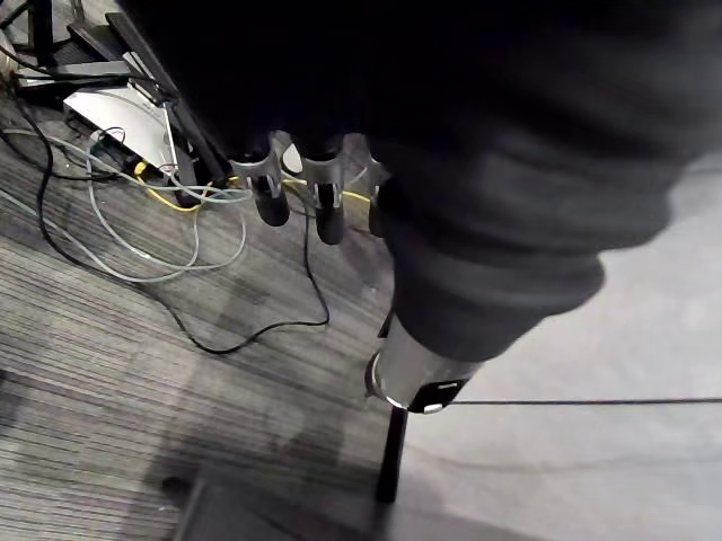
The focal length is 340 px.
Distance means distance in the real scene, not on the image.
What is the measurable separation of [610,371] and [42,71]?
0.982m

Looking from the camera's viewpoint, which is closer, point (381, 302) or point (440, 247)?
point (440, 247)

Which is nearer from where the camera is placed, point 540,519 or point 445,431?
point 540,519

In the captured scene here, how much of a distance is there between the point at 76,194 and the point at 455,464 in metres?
0.769

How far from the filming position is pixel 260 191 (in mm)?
138

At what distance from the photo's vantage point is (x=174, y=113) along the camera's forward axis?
586mm

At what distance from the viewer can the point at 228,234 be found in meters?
0.641

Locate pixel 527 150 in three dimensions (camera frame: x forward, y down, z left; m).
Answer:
(0.052, -0.020, -0.024)

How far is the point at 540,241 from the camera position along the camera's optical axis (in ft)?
0.201

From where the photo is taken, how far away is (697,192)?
0.518 meters

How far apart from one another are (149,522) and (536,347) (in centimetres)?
65.0

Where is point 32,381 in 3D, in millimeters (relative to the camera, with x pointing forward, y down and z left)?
(428, 125, 434)

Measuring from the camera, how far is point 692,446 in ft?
1.327

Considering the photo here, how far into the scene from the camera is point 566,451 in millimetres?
500

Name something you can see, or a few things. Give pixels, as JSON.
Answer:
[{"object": "floor", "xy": [103, 339]}]

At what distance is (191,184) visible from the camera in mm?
604

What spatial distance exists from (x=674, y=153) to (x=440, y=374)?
0.071m

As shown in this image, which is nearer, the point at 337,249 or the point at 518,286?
the point at 518,286
